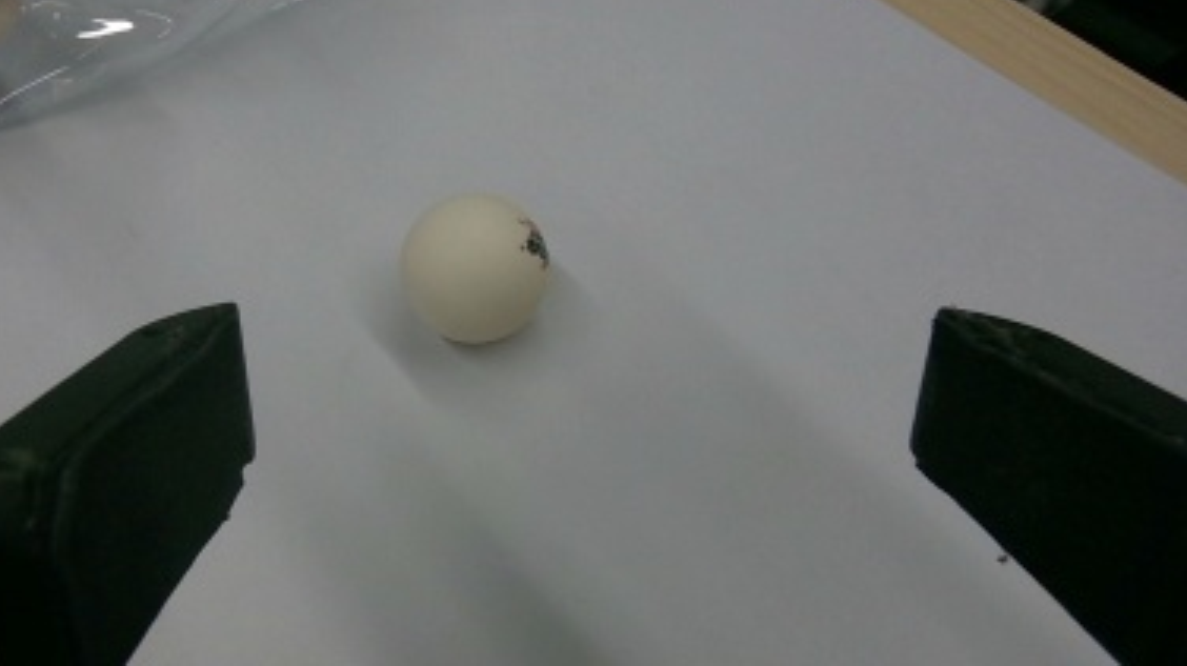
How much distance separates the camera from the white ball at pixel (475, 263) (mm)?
170 mm
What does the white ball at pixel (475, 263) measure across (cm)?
3.7 cm
